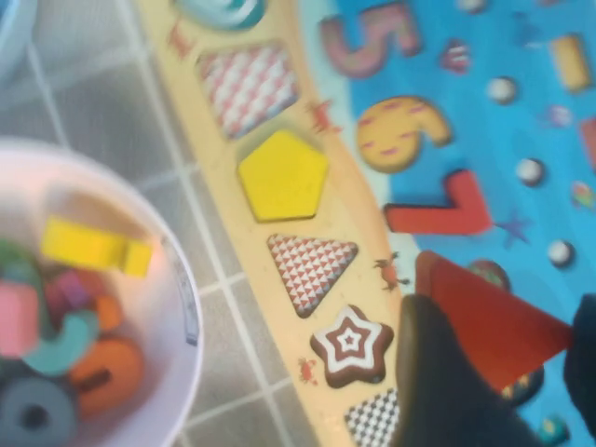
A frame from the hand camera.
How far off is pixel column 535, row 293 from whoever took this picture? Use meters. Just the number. 0.246
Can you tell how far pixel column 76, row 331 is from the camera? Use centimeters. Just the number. 19.9
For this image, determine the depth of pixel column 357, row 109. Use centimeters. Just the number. 23.1
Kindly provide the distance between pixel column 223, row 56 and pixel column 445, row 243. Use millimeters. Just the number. 119
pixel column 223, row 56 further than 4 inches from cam yep
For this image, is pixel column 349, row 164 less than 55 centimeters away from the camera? yep
